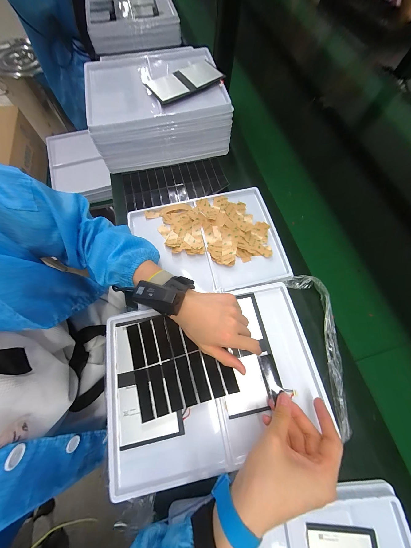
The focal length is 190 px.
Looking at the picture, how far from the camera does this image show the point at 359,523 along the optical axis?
261 millimetres

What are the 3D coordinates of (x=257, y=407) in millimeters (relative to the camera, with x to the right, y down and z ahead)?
(77, 200, 280)

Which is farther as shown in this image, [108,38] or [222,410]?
[108,38]

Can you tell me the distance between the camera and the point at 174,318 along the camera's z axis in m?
0.289

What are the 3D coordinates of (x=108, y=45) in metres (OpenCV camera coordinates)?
(-0.380, -0.896, 0.734)

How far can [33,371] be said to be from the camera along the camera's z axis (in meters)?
0.218

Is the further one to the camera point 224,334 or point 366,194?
point 366,194

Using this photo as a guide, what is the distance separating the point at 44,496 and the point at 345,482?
16.51 inches

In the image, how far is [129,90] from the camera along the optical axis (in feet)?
1.511

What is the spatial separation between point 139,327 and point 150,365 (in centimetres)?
6.4

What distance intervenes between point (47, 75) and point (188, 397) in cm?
151.7

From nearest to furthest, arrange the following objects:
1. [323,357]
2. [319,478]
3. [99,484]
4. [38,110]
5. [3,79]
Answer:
1. [319,478]
2. [323,357]
3. [99,484]
4. [3,79]
5. [38,110]

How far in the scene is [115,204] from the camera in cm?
49.8

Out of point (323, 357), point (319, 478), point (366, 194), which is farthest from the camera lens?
point (366, 194)

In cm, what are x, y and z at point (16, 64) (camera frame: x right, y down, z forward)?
(-125.2, -138.8, 124.4)

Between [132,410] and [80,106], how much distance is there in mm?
1453

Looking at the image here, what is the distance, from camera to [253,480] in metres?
0.195

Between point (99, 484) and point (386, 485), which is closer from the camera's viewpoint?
point (386, 485)

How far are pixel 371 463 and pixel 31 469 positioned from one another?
18.39 inches

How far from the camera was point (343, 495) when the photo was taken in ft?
0.885

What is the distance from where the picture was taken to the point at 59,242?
0.930 ft

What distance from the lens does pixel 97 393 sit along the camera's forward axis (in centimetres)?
39.0

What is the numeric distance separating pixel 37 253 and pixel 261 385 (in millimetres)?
383
